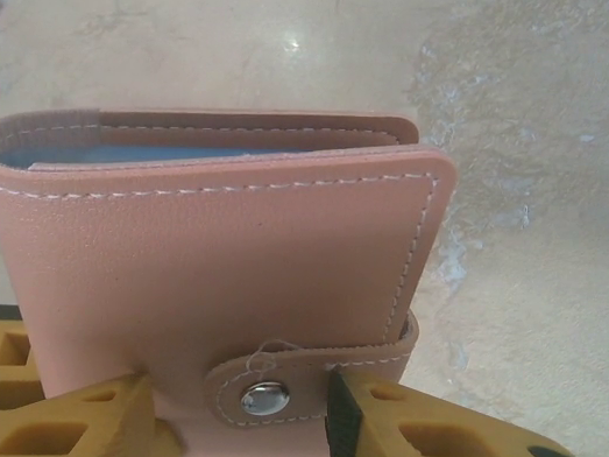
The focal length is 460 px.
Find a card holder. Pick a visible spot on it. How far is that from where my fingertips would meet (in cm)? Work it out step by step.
Where the fingertips would meet: pixel (243, 393), depth ~ 9.4 cm
Card holder: pixel (239, 254), depth ~ 7.3 cm
Ahead = object depth - fingertip depth = 7.3 - 9.4 = -2.1 cm
Right of the fingertips ~ -0.1 cm
Down from the fingertips ~ -3.0 cm
Total distance = sqrt(ahead**2 + right**2 + down**2) = sqrt((-2.1)**2 + (-0.1)**2 + (-3.0)**2) = 3.7 cm
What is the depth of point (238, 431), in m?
0.105
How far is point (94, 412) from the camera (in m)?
0.074
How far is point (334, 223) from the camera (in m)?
0.070
